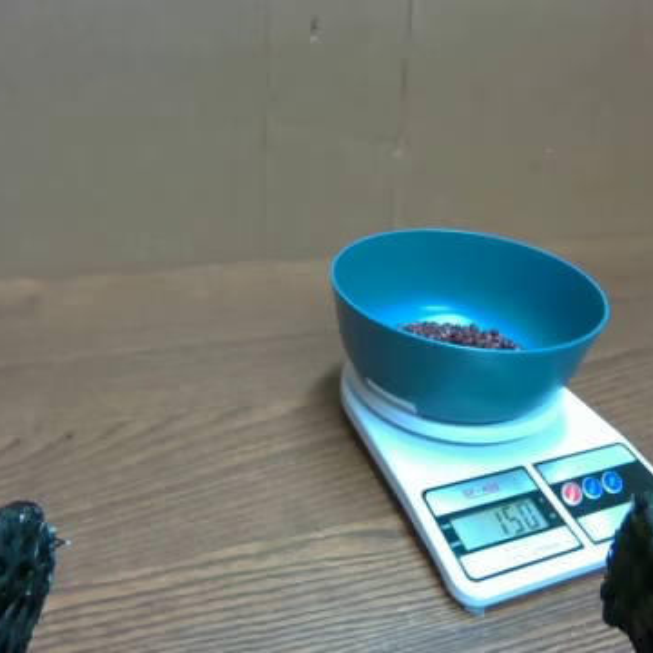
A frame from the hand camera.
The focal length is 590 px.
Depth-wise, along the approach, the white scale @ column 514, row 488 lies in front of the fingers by 18.2 centimeters.
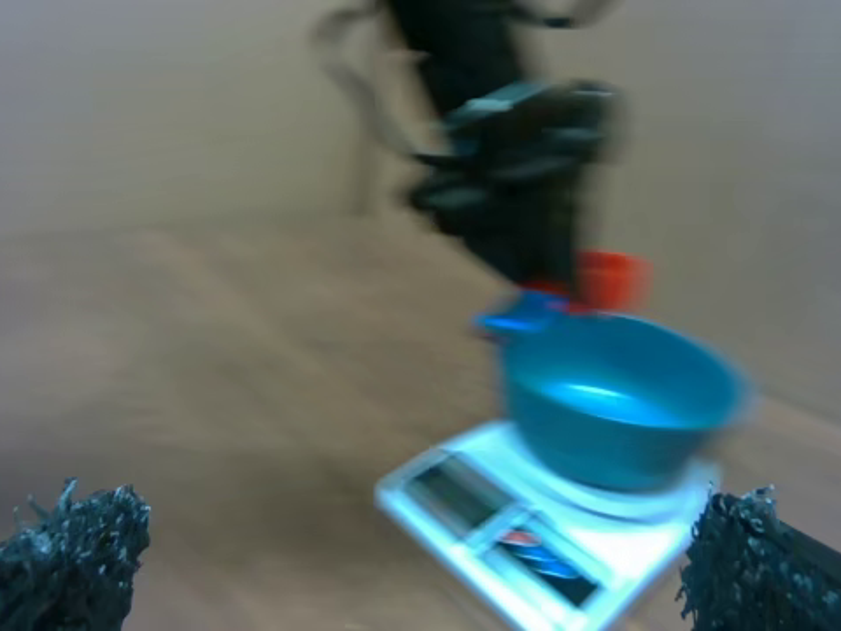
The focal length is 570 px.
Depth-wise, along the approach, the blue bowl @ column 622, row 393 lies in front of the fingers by 31.8 centimeters.
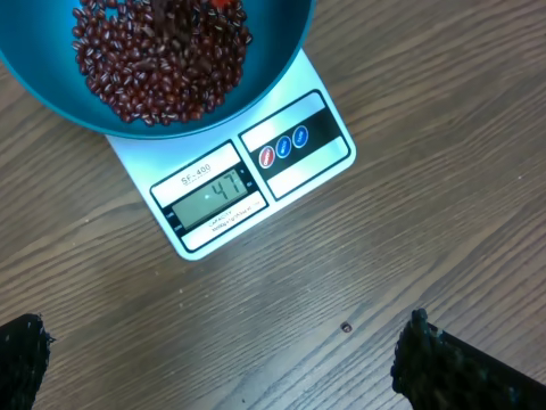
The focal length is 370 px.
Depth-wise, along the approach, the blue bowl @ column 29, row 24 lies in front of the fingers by 15.9 centimeters.
